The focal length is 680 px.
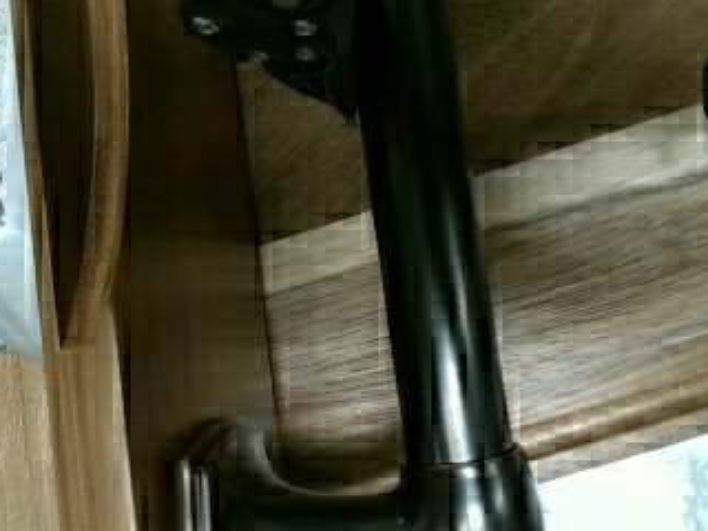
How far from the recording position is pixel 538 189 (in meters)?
0.20

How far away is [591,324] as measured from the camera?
19.4 centimetres

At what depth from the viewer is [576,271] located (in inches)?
7.67

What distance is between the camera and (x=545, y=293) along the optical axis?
19.6 centimetres

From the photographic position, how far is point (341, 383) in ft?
0.66

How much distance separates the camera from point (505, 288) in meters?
0.20

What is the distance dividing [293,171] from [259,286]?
36 mm

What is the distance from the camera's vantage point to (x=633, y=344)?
19.2 cm

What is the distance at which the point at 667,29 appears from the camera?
19.4 centimetres

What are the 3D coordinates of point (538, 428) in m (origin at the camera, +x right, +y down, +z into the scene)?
(0.053, 0.047, 0.195)

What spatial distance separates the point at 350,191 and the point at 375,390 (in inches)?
2.34

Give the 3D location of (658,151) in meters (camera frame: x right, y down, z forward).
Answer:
(0.088, -0.033, 0.193)

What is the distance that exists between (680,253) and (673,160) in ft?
0.09

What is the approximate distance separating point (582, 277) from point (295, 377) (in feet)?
0.29

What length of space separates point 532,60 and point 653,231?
61mm

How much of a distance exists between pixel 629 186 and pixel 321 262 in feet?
0.30

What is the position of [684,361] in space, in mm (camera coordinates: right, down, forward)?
(95, 28, 191)

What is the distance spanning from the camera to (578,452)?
7.65 inches
